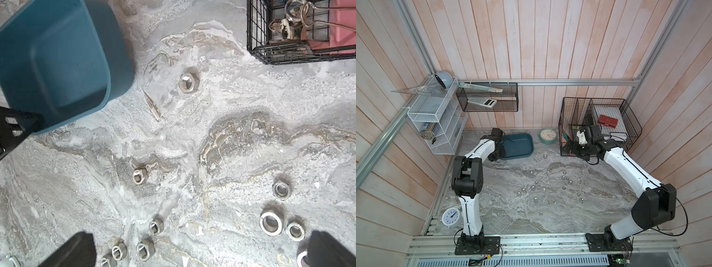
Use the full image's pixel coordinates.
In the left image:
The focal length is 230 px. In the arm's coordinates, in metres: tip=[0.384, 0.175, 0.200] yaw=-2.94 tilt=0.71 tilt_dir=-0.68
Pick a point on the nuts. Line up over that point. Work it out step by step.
Nuts: at (271, 223)
Where the gripper would land: (285, 170)
Offset right in the image ≈ -0.017 m
Offset up in the image ≈ -0.057 m
Image right, in the arm's axes = (cos(yaw), sin(yaw)) = (cos(-2.94), sin(-2.94)) = (-0.980, -0.200)
Image up, in the arm's axes = (-sin(yaw), cos(yaw)) = (0.200, -0.980)
Move = offset right × image right + offset up × image up = -0.017 × (-0.980, -0.200) + (-0.057) × (0.200, -0.980) = (0.005, 0.059) m
Target = tip + move = (0.384, 0.175) + (0.005, 0.059) = (0.389, 0.234) m
Distance to move = √(0.005² + 0.059²) = 0.059 m
Lined up already (within 0.02 m)? 0.059 ≥ 0.02, so no
